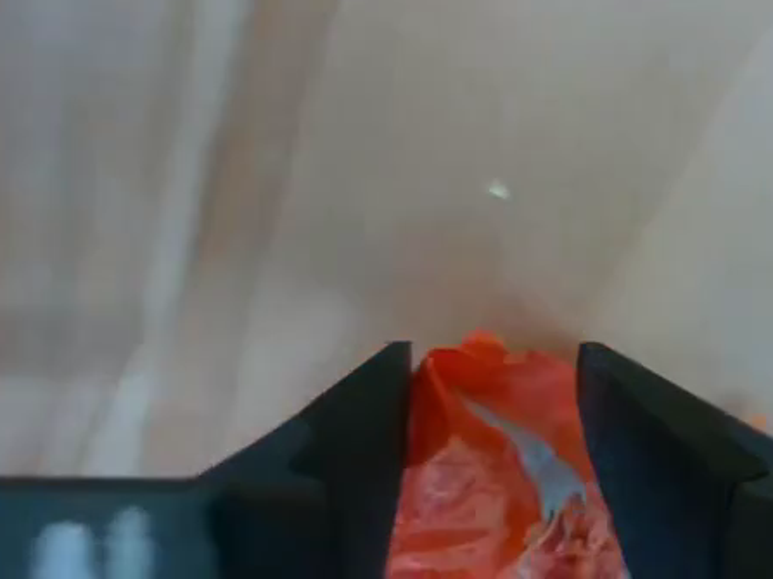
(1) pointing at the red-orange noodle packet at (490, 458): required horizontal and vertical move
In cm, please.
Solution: left by 0.3 centimetres, down by 1.2 centimetres
